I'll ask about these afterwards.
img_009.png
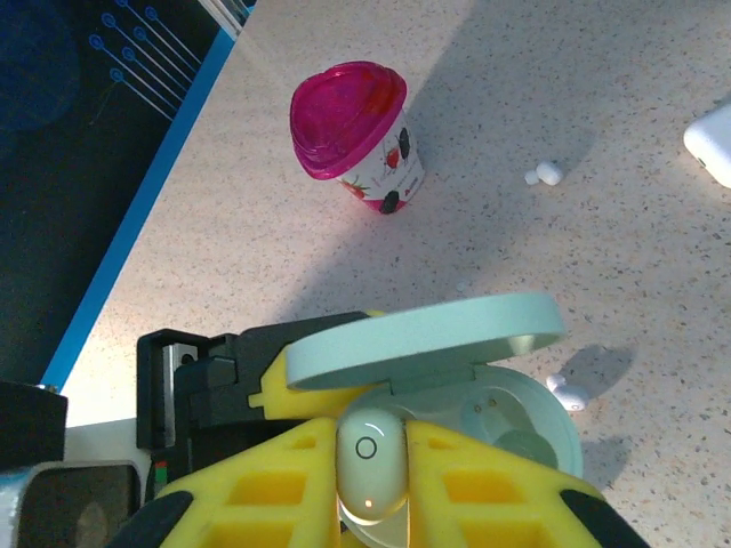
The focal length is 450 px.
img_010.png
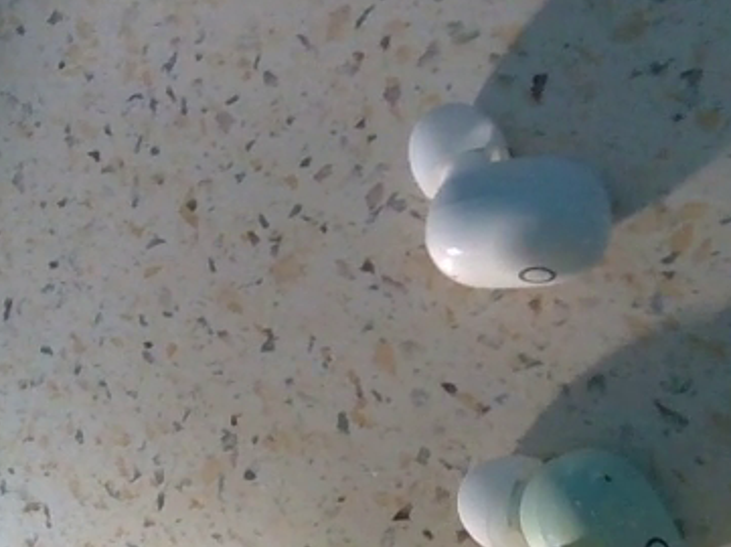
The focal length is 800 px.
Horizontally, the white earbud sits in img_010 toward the right.
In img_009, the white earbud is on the right.
